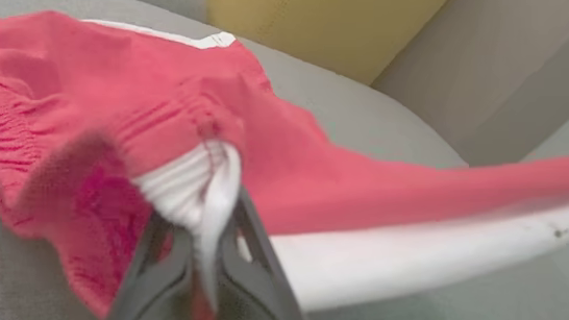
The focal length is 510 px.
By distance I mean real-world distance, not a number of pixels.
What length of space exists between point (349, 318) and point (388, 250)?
6.90 inches

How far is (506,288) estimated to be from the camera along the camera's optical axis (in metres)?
0.470

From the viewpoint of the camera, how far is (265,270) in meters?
0.081

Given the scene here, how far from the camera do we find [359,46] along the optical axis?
82.6cm

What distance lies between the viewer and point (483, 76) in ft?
2.748

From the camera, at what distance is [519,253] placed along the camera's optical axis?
0.494 ft

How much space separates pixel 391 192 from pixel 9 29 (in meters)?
0.159

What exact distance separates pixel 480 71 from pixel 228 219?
826 mm

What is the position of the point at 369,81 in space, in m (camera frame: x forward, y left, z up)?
(0.917, -0.144, 0.136)

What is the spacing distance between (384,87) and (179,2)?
42.3 centimetres

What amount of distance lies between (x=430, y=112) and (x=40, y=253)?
2.560ft

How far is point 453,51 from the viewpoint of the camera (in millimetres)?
872

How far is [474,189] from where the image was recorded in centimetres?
15.9

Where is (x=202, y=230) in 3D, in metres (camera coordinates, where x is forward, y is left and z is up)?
(0.087, 0.014, -0.012)

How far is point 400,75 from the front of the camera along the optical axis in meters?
0.929

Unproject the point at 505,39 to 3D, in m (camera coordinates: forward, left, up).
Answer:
(0.820, -0.329, 0.183)

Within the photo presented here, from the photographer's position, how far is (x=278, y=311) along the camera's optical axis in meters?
0.074
